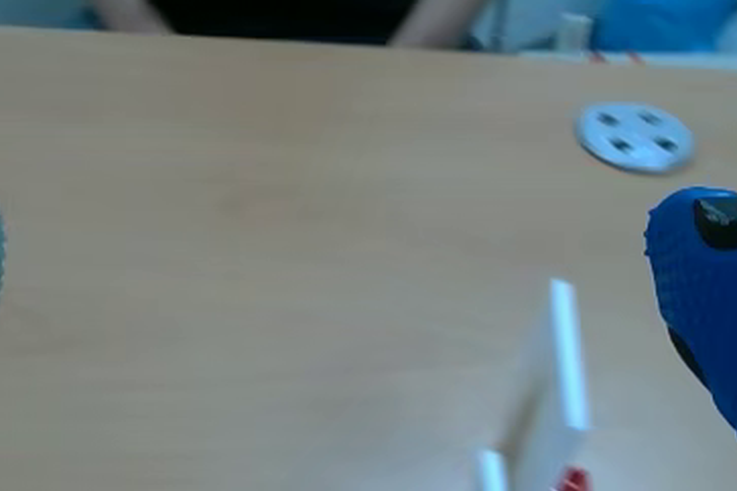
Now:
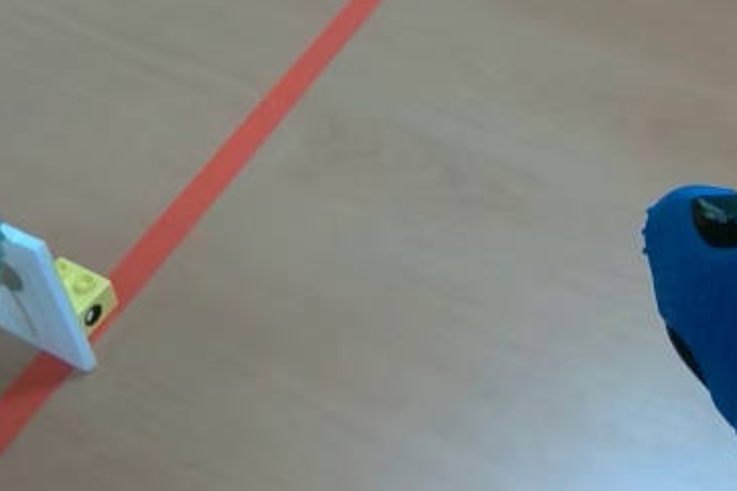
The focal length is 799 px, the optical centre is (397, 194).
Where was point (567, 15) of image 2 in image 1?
[123, 111]
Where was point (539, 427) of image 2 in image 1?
out of view
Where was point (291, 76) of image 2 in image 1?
out of view
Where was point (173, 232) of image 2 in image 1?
out of view
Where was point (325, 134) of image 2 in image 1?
out of view
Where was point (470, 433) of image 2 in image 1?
out of view
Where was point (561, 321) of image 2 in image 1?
[129, 459]
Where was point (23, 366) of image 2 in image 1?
out of view
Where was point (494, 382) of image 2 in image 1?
out of view
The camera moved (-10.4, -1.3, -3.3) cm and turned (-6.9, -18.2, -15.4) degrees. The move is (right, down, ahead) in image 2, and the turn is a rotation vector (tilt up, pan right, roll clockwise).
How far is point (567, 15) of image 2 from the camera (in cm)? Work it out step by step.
Same point in image 1: (123, 111)
Lens distortion: small
Corrected for the turn = (123, 111) rotated by (6.9, 18.2, 15.4) degrees = (424, -16)
Shift in x = 424 − 567 = -143 px
Pixels from centre = 424 − 397 = 27 px
Depth = (focal length × move right − pixels from centre × move ahead) / shift = (799 × (-10.4) − 27 × (-3.3)) / (-143) = (-8309.6 − (-89.1)) / (-143) = -8220.5 / (-143) = 57.5 cm
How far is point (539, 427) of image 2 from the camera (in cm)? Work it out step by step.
Same point in image 1: out of view, so can't triangulate
Depth ≈ 35.8 cm
